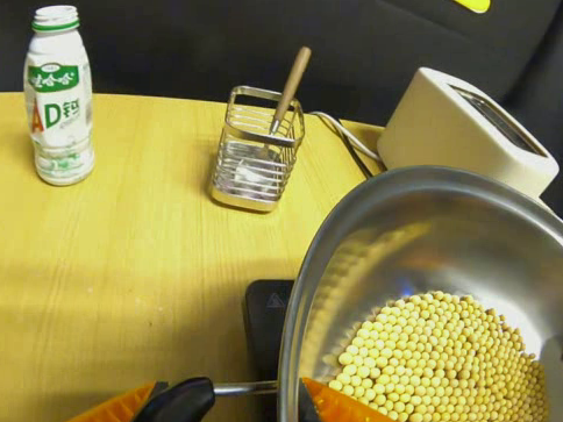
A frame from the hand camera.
[request] does the camera sit more than 5.9 inches from the surface at <220, 156>
(Y/N)
[reply] Y
[request] From where this photo was taken, how far away is the surface at <15, 79>? A rough figure will do. Don't use digits.
[reply] seventeen inches
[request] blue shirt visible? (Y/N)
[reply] N
[request] Tell me how far into the scene the white bottle sits, measured from the camera. A rough figure will do. Don't use digits.
[reply] ten inches
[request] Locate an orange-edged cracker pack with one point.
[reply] no orange-edged cracker pack in this image
